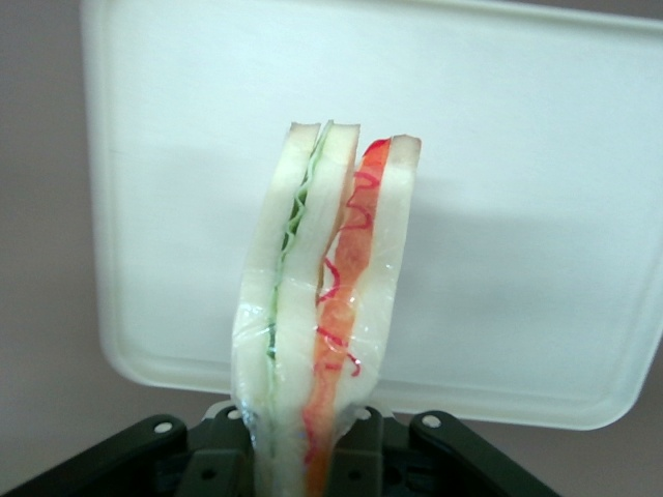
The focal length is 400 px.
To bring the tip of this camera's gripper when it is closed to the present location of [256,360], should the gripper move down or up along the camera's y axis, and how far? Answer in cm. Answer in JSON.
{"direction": "up", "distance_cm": 2.4}

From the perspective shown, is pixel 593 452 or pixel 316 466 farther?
pixel 593 452

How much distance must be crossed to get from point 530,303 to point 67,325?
32.8 centimetres

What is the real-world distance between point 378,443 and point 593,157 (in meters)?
0.232

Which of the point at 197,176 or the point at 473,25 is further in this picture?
the point at 197,176

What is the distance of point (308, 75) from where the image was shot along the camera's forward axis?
23.8 cm

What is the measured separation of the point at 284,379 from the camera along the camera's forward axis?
0.340 feet

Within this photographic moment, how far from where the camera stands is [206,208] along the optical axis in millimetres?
262

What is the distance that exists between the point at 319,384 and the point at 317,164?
6.3 centimetres

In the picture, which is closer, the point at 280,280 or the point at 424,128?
the point at 280,280

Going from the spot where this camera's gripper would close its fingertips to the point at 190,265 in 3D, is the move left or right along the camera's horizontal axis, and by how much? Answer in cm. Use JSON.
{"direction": "left", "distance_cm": 8.6}

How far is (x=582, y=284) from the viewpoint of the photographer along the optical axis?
26.9cm

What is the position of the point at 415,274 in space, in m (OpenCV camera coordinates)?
(0.055, 0.014, 0.270)

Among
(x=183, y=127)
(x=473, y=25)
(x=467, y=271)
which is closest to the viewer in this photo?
(x=473, y=25)

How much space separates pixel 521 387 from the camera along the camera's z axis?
291 millimetres

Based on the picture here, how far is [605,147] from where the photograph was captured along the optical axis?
24.4cm

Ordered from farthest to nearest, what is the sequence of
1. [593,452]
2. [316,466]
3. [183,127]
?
[593,452], [183,127], [316,466]

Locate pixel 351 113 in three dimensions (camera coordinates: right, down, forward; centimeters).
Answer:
(1.1, -8.5, 24.3)

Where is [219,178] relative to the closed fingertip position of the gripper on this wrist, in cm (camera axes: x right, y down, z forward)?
(-6.1, -10.1, 9.3)

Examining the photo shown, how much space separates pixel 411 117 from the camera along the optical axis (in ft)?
0.796

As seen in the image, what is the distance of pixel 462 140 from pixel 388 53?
0.222 feet

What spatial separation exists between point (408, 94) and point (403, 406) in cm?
21.3

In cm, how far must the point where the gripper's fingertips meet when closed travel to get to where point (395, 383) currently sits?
14.7

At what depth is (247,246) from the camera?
26.8cm

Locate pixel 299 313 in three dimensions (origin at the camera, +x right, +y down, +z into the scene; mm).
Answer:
(-9, 16, 107)

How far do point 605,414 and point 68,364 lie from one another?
0.399 meters

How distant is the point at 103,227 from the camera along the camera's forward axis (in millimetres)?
267
